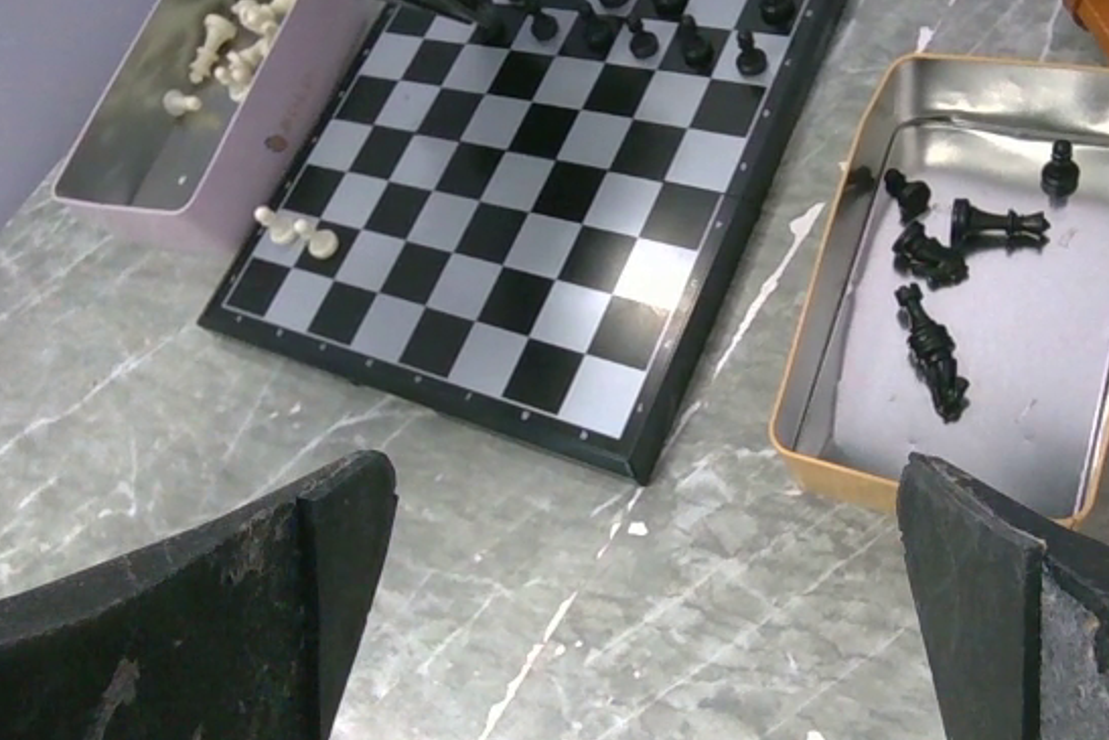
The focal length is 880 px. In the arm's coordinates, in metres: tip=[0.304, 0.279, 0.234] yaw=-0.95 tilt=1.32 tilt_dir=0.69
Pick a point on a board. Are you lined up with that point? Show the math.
Board: pixel (532, 175)
Spot straight below the gripper: (817, 653)
Error right in the picture ≈ -0.129 m
Error up in the picture ≈ 0.240 m
Picture right, in the arm's axes = (cos(yaw), sin(yaw)) = (cos(-0.95), sin(-0.95)) = (0.582, -0.813)
Picture up, in the arm's axes = (-sin(yaw), cos(yaw)) = (0.813, 0.582)
Move = error right × picture right + error up × picture up = -0.129 × (0.582, -0.813) + 0.240 × (0.813, 0.582) = (0.120, 0.245) m
New position = tip + move = (0.304, 0.279) + (0.120, 0.245) = (0.424, 0.524) m
Length of the move = √(0.120² + 0.245²) = 0.273 m
Lined up (within 0.02 m)? 0.273 ≥ 0.02, so no
